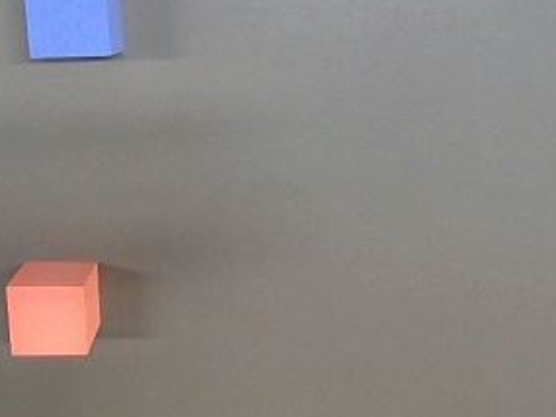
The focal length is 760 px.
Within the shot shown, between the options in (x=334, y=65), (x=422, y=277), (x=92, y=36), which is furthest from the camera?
(x=422, y=277)

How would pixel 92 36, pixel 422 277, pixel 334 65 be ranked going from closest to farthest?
1. pixel 92 36
2. pixel 334 65
3. pixel 422 277

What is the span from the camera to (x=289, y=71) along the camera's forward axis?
2.021ft

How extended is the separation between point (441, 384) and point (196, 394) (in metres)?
0.225

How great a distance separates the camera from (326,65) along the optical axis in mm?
615

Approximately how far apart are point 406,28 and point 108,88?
24.8 cm

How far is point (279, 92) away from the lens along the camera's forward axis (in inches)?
24.43

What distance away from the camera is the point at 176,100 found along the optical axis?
62.0cm

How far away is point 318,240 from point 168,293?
0.458 feet

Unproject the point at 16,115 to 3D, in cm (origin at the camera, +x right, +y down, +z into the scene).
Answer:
(-21.5, -7.7, 62.1)

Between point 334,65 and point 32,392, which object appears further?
point 32,392

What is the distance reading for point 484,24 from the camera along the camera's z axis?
609mm

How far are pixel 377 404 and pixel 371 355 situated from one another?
0.050m

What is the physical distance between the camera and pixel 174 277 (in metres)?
0.663

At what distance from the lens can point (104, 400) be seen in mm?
693

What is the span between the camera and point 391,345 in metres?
0.685

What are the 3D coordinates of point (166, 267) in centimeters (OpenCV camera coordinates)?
(-9.6, 5.1, 66.0)

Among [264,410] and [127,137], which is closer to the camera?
[127,137]

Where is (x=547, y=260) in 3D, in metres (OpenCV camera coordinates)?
(0.238, 0.046, 0.666)

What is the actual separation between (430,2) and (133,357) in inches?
15.74

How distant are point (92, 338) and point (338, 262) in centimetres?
21.8

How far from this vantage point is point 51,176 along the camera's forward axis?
2.085 feet

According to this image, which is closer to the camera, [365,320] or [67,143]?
[67,143]
